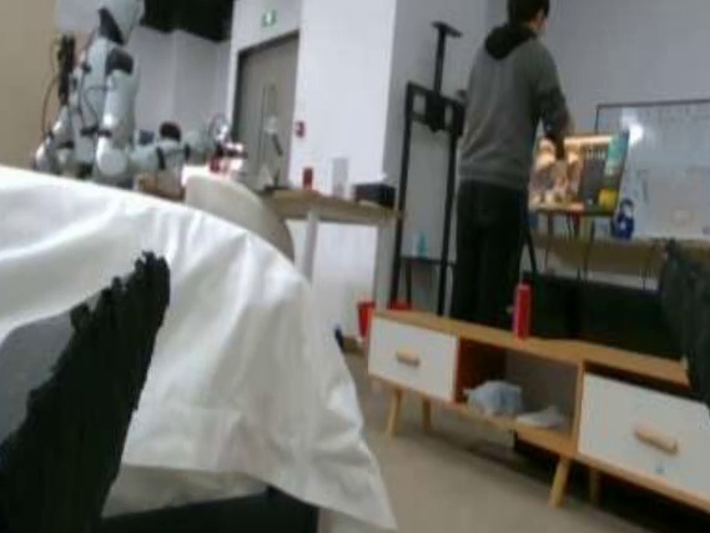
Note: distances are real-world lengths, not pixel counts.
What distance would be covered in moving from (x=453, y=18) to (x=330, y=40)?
3.231 ft

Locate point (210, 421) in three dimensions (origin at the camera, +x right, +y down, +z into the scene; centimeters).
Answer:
(-12.4, 10.0, 52.7)

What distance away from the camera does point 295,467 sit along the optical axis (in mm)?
619

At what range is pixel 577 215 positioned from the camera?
3.236m

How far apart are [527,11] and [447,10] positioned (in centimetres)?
180.0

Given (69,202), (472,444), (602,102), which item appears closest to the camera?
(69,202)

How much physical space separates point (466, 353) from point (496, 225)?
81.5 centimetres

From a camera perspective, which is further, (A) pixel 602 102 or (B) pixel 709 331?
(A) pixel 602 102

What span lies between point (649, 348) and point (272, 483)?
160.5 centimetres

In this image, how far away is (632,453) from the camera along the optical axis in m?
1.619

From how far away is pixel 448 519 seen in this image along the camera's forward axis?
165.3 cm

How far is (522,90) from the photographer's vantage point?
2808mm

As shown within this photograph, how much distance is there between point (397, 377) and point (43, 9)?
2.785 m

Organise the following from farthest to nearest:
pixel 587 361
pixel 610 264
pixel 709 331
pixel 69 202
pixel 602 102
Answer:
1. pixel 602 102
2. pixel 610 264
3. pixel 587 361
4. pixel 69 202
5. pixel 709 331

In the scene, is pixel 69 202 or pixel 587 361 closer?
pixel 69 202

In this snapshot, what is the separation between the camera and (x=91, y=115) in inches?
90.94

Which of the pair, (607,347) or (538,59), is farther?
(538,59)

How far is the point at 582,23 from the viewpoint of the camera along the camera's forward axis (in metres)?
5.143

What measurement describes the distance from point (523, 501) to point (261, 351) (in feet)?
4.958

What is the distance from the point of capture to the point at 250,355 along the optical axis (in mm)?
574

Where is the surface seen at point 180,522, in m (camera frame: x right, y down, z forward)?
(-0.159, 0.176, 0.558)

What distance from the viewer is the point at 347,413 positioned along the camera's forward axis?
639 millimetres

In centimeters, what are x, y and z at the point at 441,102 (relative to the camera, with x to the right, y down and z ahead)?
(64.6, -90.9, 445.7)
